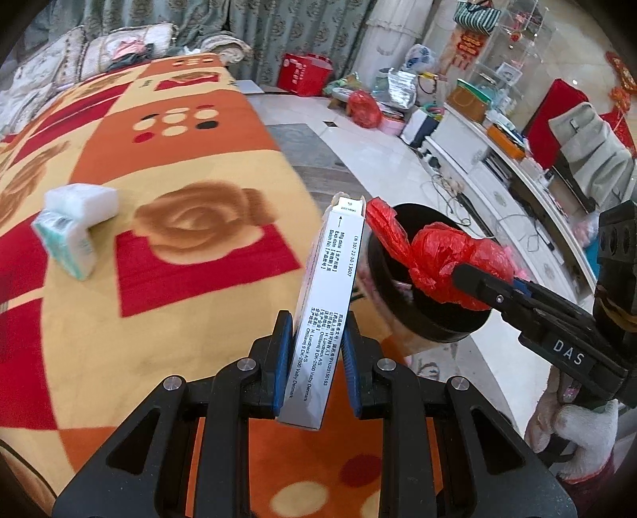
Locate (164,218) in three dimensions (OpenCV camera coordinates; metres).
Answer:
(-0.146, -0.040, 0.202)

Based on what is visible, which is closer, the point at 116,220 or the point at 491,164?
the point at 116,220

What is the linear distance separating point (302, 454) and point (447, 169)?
5.707ft

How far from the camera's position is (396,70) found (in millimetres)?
1449

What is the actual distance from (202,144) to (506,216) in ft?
5.164

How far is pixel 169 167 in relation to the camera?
24.0 centimetres

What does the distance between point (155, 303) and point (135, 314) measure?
0.020 metres

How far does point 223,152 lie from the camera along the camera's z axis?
27.5cm

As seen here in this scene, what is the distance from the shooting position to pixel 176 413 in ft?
0.171

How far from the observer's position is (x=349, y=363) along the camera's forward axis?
8.7 centimetres

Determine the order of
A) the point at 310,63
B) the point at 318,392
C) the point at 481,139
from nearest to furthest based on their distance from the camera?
the point at 318,392 < the point at 481,139 < the point at 310,63

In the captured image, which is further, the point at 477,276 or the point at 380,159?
the point at 380,159

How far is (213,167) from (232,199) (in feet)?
0.199

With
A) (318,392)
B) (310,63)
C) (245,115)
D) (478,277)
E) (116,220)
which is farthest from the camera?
(310,63)

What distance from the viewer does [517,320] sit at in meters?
0.101

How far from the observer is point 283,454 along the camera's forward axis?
127 millimetres

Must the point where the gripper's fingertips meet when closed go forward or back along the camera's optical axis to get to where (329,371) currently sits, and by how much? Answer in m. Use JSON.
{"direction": "back", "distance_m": 0.034}

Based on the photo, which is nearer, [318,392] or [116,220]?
[318,392]

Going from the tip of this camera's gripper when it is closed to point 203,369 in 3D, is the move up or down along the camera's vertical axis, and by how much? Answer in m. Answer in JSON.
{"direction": "down", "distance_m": 0.041}

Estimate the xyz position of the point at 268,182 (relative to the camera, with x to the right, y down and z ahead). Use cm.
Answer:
(-5.3, -8.8, 26.3)

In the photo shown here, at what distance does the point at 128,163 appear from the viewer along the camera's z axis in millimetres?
229

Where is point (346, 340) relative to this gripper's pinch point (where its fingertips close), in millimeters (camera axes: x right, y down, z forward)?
(13, -2, -33)

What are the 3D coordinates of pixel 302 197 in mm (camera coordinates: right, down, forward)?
(-14, -70, 264)

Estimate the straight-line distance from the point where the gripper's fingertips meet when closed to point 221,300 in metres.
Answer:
0.087

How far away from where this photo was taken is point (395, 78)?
1.446m

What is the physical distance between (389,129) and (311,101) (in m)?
0.665

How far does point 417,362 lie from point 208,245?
0.741 m
